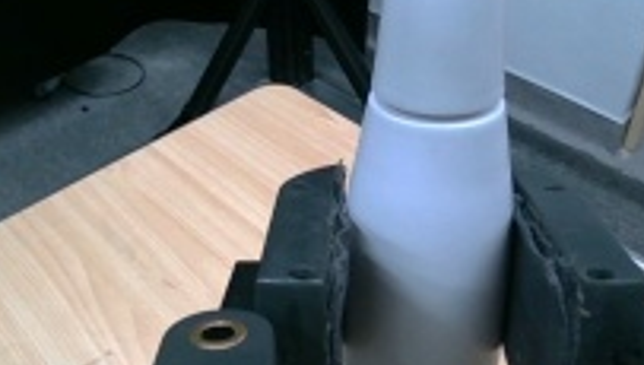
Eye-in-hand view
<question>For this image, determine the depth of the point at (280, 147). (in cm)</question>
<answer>54.6 cm</answer>
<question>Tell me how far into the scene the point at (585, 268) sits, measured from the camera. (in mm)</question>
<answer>75 mm</answer>
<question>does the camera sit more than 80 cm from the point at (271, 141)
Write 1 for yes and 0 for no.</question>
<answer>0</answer>
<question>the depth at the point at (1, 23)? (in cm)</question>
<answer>142.8 cm</answer>
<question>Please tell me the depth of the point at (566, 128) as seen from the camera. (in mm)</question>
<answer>1515 mm</answer>
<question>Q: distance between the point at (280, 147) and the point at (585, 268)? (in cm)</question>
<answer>47.7 cm</answer>
